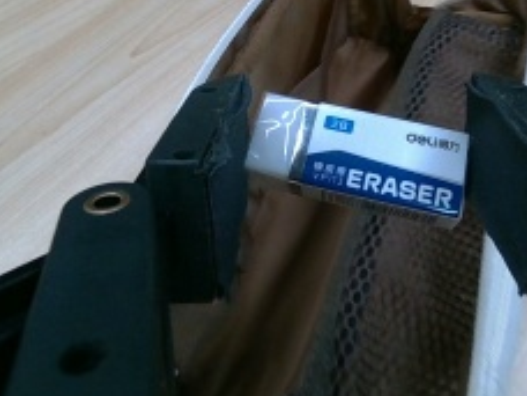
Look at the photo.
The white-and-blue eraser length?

4.2 cm

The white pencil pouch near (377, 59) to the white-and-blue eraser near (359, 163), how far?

19.7 cm

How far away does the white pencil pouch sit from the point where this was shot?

28.5 cm

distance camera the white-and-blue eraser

9.6 cm

